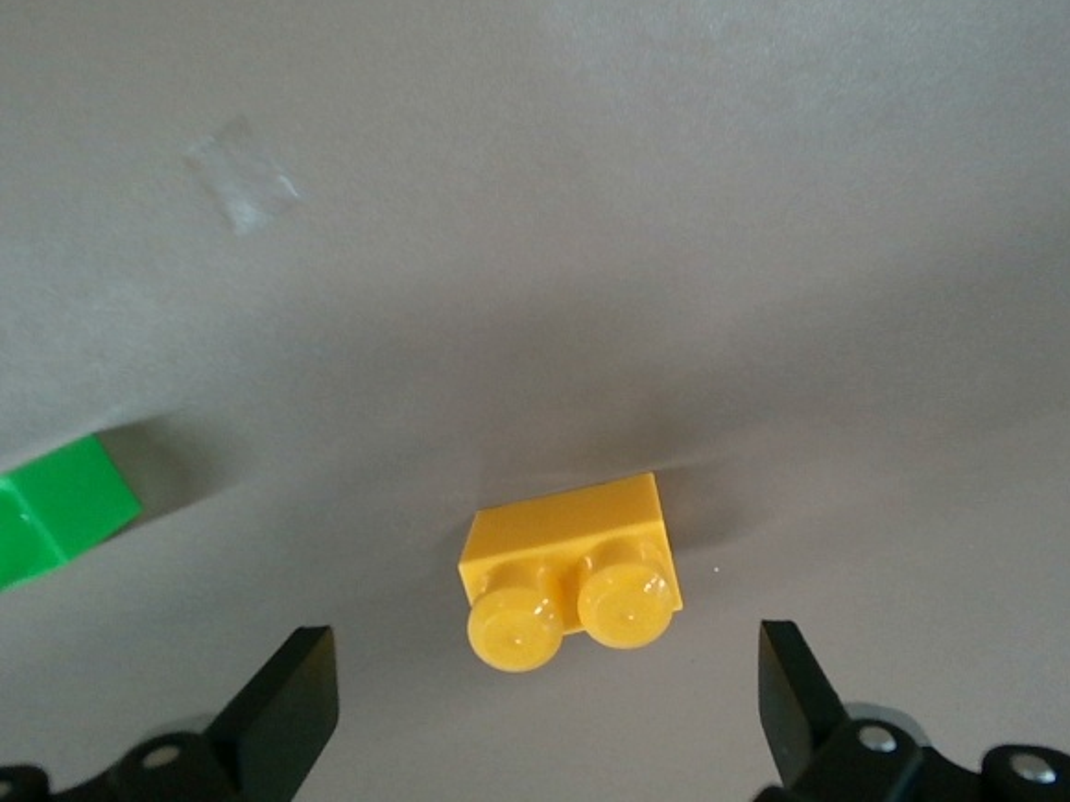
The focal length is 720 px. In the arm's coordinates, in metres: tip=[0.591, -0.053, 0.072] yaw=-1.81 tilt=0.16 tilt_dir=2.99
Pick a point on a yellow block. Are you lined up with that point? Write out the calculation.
Yellow block: at (576, 561)
Where the gripper would land: (559, 531)
Gap right in the image ≈ 0.005 m
Gap up in the image ≈ -0.007 m
Image right, in the arm's axes = (cos(yaw), sin(yaw)) = (cos(-1.81), sin(-1.81)) = (-0.237, -0.972)
Image up, in the arm's axes = (-sin(yaw), cos(yaw)) = (0.972, -0.237)
Move = gap right * image right + gap up * image up = 0.005 * (-0.237, -0.972) + (-0.007) * (0.972, -0.237) = (-0.008, -0.003) m
Target = tip + move = (0.591, -0.053) + (-0.008, -0.003) = (0.583, -0.056) m
Distance to move = sqrt((-0.008)^2 + (-0.003)^2) = 0.009 m
Lined up (within 0.02 m)? 0.009 < 0.02, so yes
